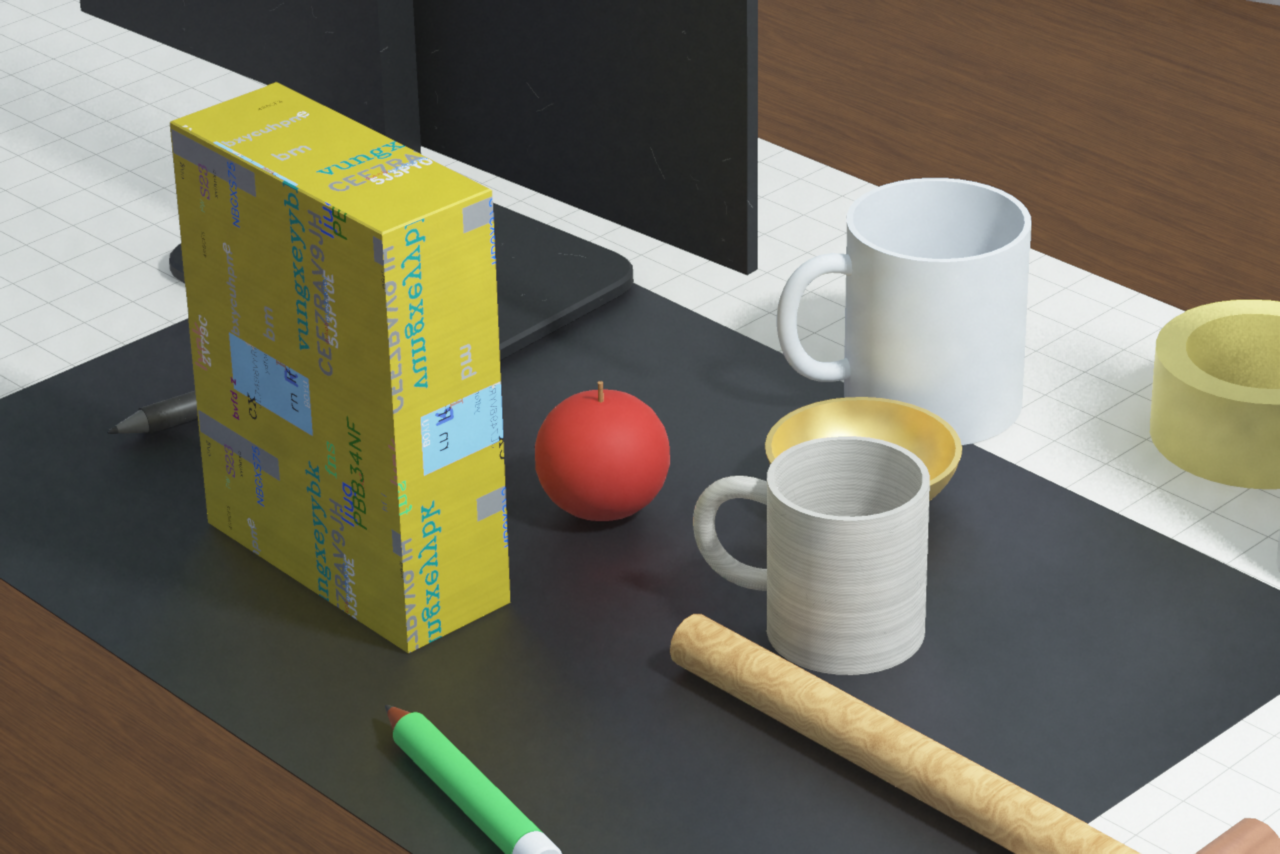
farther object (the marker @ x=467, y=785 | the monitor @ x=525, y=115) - the monitor
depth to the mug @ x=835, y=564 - 1.48 m
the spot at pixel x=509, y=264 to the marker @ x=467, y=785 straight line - 0.48 m
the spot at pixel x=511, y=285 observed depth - 1.81 m
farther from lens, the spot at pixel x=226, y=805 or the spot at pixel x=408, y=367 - the spot at pixel x=226, y=805
